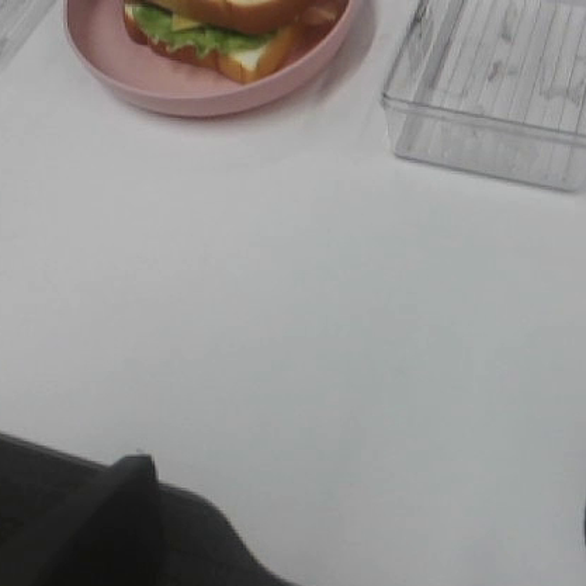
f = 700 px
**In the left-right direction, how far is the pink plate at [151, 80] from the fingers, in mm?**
Maybe 135 millimeters to the left.

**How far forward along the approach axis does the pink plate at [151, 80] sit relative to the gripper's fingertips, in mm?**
About 407 millimeters, forward only.

